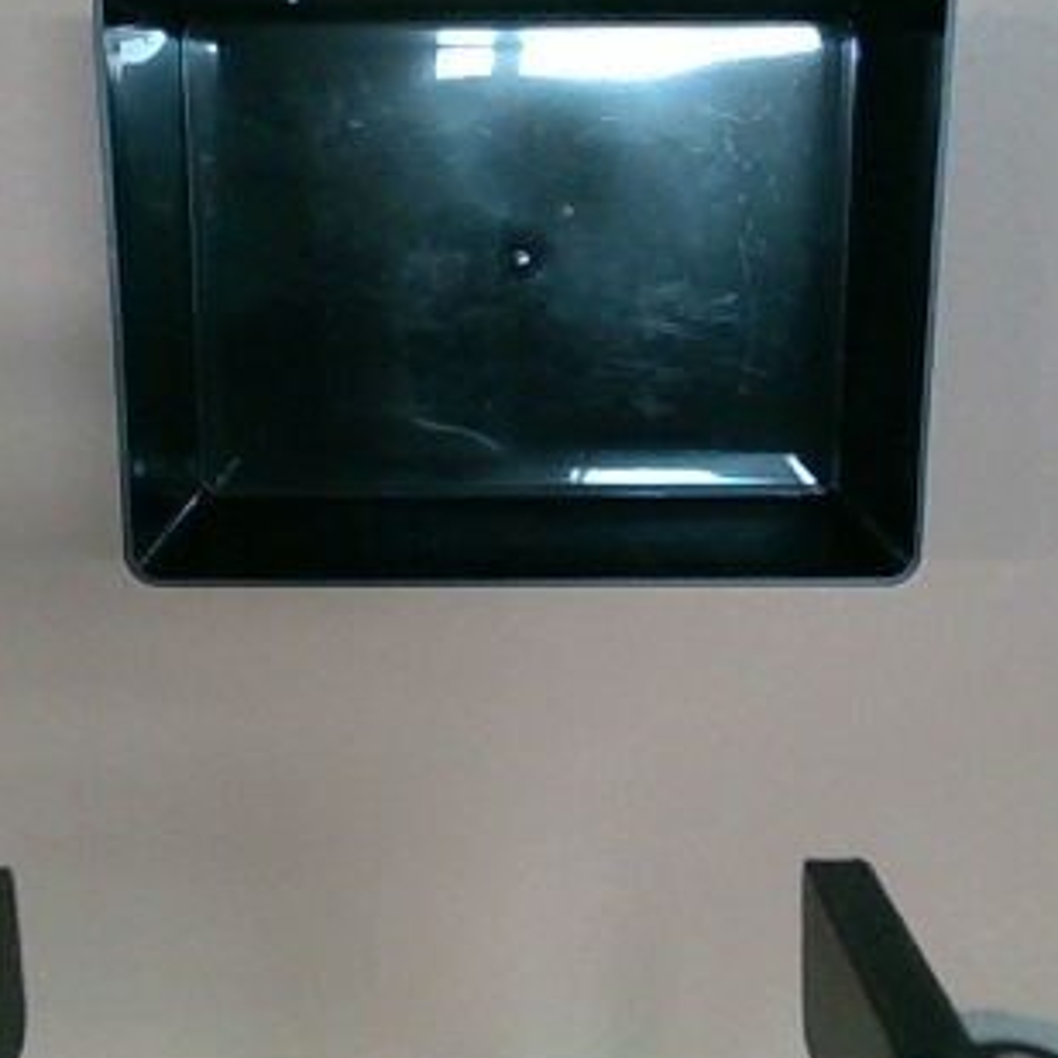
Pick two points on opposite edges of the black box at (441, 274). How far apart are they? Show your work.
True span ≈ 33.4 cm
Edges: (111, 274), (932, 274)
Apparent span = 932 − 111 = 821 px
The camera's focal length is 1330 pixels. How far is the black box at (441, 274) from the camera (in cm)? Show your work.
Depth = focal length × true span / apparent span = 1330 × 33.4 / 821 = 54.1 cm
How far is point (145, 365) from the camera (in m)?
0.556
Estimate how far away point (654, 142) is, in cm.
60.8
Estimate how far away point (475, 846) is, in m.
0.676
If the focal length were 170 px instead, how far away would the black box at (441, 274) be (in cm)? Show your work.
Depth = focal length × true span / apparent span = 170 × 33.4 / 821 = 6.9 cm
